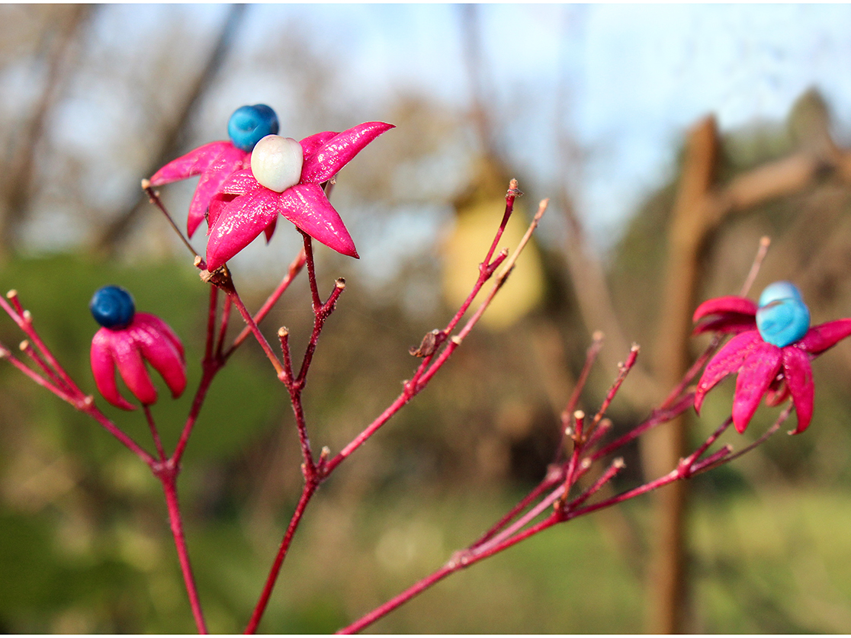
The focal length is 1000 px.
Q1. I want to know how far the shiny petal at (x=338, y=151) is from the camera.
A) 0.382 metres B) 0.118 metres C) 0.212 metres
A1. B

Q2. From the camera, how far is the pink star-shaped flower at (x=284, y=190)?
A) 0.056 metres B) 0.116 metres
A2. B

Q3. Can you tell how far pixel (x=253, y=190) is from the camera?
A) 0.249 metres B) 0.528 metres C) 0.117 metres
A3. C

